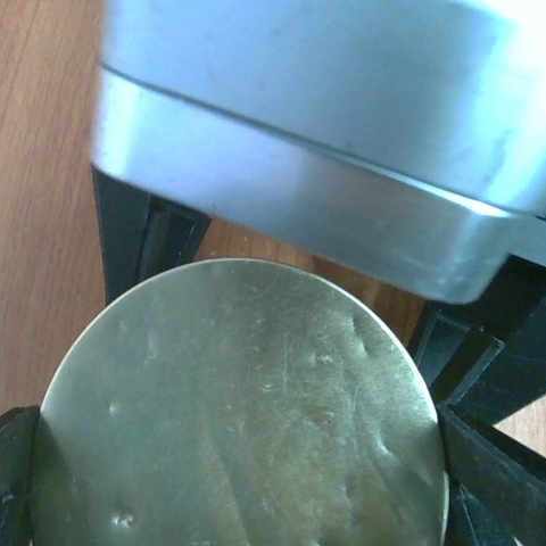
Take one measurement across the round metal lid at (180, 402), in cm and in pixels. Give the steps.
Real size ≈ 7.8 cm
Edges: (43, 402), (431, 402)
Size in the image = 431 − 43 = 388 px
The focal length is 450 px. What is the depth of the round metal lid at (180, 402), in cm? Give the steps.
Depth = focal length × real size ÷ size in the image = 450 × 7.8 ÷ 388 = 9.0 cm
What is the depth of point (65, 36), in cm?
17.9
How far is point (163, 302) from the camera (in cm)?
9.3
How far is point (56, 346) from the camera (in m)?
0.158
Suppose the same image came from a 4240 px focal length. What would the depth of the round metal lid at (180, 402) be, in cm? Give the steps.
Depth = focal length × real size ÷ size in the image = 4240 × 7.8 ÷ 388 = 85.2 cm
